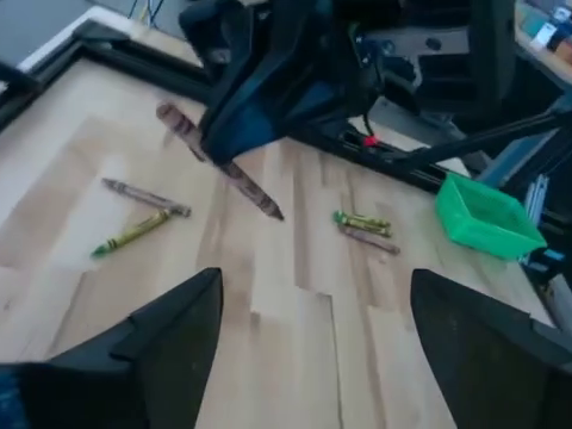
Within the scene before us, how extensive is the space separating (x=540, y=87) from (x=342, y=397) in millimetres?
2775

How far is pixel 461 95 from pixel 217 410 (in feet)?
0.852

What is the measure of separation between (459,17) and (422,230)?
0.465 meters

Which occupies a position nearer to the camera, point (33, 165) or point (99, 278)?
point (99, 278)

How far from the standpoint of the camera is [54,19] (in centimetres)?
218.7

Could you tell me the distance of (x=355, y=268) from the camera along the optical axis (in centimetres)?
45.5

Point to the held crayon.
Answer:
(238,179)

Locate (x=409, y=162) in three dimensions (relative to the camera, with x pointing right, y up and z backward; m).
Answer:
(0.204, 0.086, -0.641)

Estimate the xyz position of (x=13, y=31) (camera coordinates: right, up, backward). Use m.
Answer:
(-1.386, 0.931, -1.945)

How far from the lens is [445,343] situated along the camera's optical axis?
0.289 feet

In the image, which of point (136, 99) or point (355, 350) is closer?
point (355, 350)

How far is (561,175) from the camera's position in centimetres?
65.5

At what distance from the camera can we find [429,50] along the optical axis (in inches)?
6.09

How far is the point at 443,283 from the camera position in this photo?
0.095 metres

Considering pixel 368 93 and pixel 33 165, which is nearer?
pixel 368 93

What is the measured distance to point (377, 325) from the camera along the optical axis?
1.331 ft

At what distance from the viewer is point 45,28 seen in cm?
209.2

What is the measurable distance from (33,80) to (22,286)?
0.815 feet
